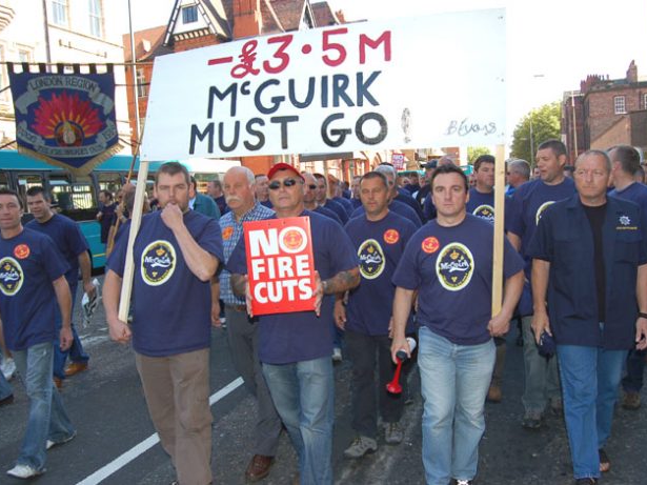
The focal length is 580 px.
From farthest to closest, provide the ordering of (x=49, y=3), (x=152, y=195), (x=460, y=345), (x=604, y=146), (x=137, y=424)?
(x=604, y=146) → (x=49, y=3) → (x=152, y=195) → (x=137, y=424) → (x=460, y=345)

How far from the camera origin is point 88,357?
6885mm

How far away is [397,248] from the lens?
4.27 metres

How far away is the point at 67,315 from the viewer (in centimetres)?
444

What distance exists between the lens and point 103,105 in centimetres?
1067

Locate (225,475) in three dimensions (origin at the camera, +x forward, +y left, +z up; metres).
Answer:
(4.01, 0.68, -1.61)

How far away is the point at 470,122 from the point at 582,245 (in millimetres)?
1012

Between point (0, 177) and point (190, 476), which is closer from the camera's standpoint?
point (190, 476)

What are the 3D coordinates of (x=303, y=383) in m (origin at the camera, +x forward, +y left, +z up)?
(3.32, 0.11, -0.81)

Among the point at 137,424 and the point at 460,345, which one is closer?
the point at 460,345

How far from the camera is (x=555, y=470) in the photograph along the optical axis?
12.5ft

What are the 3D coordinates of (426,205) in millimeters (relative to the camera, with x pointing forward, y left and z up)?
(8428, -1509, 538)

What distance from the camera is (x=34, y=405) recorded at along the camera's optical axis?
4.07 meters

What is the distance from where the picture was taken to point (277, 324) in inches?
131

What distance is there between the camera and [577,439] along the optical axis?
3.45m

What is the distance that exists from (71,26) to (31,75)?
17506 mm

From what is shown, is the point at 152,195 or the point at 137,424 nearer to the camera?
the point at 137,424

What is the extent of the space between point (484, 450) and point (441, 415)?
1.10 meters

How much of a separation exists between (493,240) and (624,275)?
923 millimetres

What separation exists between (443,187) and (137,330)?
2.00 metres

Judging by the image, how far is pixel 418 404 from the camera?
199 inches

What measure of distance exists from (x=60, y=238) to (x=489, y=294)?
4487mm

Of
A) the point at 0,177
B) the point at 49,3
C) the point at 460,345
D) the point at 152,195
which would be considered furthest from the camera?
the point at 49,3
